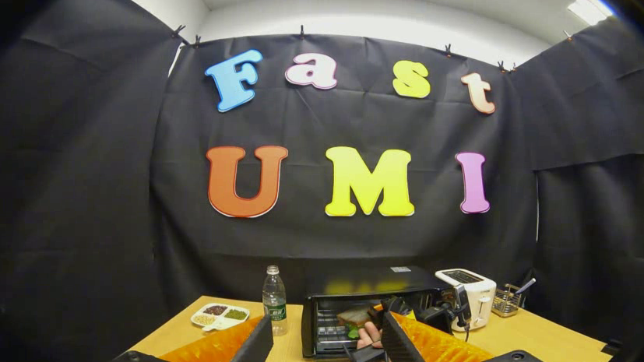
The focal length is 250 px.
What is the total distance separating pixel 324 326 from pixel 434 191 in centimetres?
67.9

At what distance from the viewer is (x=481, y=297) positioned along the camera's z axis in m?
0.45

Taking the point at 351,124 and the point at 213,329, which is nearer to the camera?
the point at 213,329

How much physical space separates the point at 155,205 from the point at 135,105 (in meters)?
0.45

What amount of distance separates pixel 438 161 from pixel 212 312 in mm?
992

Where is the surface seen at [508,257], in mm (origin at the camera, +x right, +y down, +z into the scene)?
(798, 341, 792)

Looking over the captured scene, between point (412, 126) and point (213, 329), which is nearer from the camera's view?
point (213, 329)

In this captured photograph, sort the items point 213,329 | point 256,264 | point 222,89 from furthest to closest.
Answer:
1. point 222,89
2. point 256,264
3. point 213,329

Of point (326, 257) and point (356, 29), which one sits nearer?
point (326, 257)

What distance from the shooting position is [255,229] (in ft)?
2.71

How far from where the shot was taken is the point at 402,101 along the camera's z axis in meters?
0.97

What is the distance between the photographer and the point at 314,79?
0.98 metres

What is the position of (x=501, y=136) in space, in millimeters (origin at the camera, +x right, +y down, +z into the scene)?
(827, -268, 930)

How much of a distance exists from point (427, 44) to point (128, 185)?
1560mm

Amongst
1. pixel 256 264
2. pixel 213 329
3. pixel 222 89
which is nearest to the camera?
pixel 213 329

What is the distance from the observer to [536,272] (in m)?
0.71

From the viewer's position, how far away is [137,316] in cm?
58.1

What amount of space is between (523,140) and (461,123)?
14.92 inches

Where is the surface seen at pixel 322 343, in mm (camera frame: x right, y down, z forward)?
(-4, 378, 410)

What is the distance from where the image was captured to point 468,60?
104.3 cm

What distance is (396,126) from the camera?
95.4 centimetres

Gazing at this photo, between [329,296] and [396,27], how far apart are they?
1466mm

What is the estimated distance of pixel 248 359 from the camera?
0.08 metres
